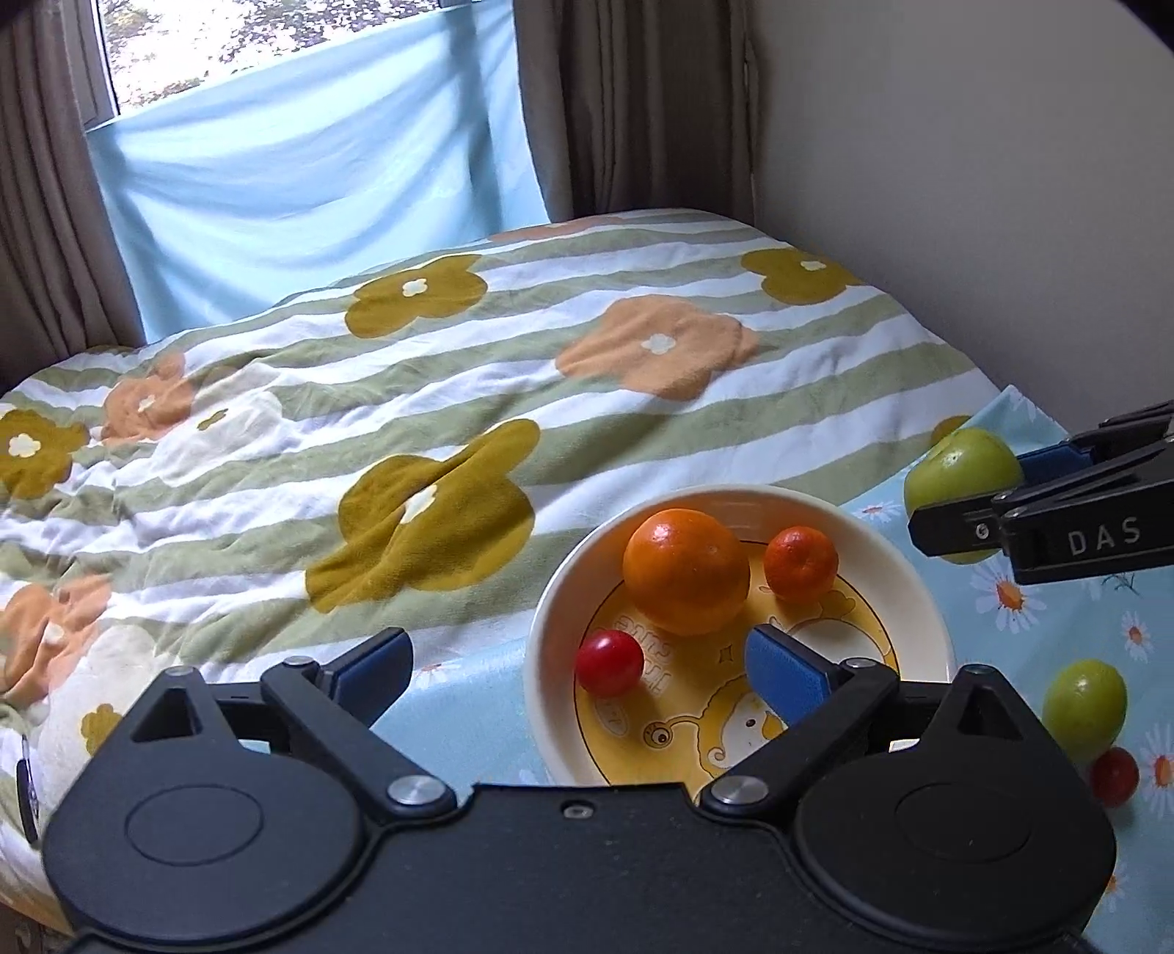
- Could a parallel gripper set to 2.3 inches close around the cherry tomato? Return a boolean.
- true
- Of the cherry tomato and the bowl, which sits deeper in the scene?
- the bowl
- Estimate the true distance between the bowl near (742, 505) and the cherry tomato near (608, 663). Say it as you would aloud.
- four inches
